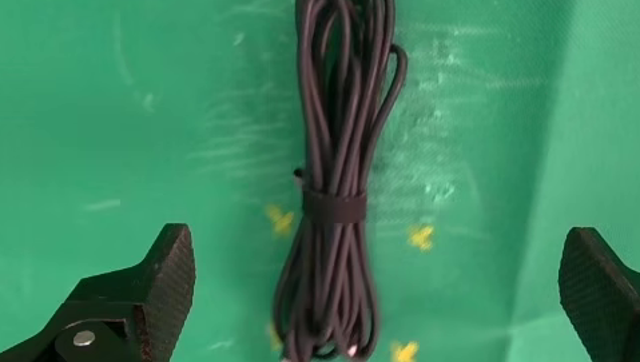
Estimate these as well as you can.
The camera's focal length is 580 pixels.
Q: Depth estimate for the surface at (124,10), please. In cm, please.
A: 24.1
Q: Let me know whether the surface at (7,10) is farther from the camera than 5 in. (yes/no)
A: Yes
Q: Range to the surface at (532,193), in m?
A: 0.243
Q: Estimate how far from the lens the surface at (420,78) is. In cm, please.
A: 23.6
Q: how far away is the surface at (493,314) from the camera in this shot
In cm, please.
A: 25.9
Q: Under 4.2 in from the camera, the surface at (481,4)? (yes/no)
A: No
